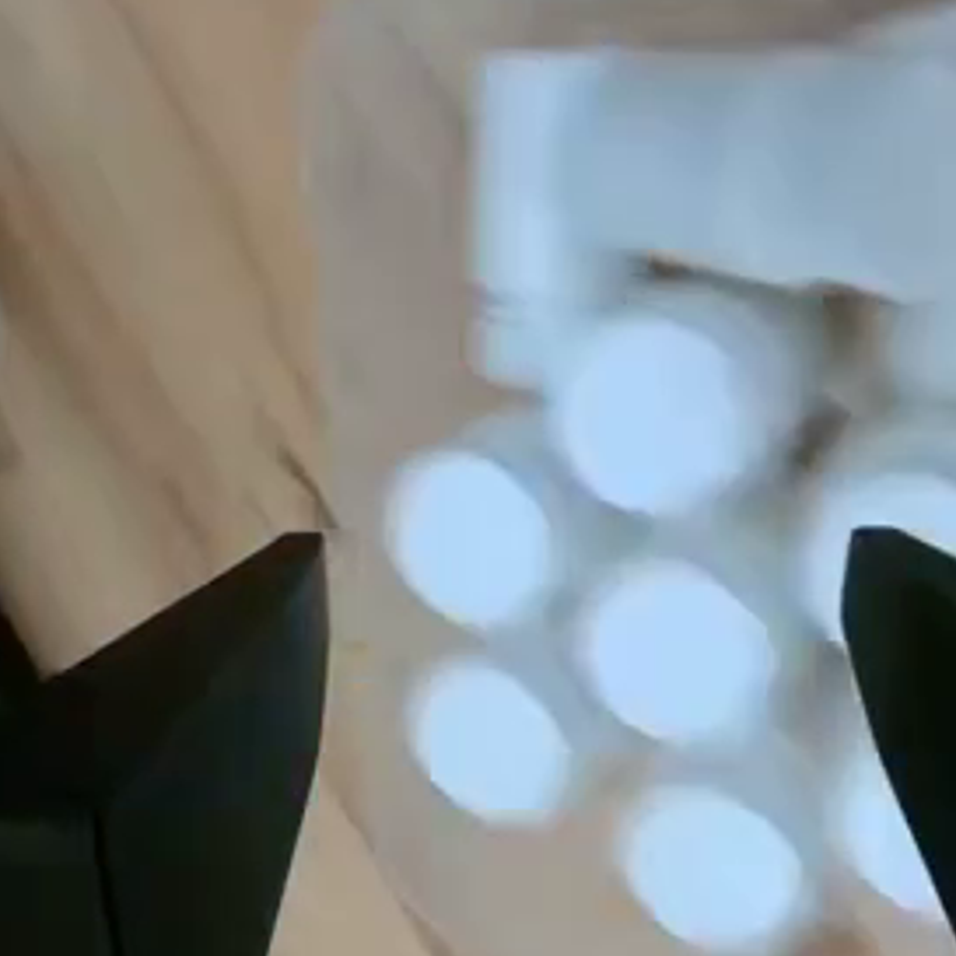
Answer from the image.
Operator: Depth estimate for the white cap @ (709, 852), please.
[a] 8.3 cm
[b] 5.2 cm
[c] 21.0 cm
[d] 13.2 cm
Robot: c
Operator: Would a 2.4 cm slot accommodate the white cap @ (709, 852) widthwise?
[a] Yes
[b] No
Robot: b
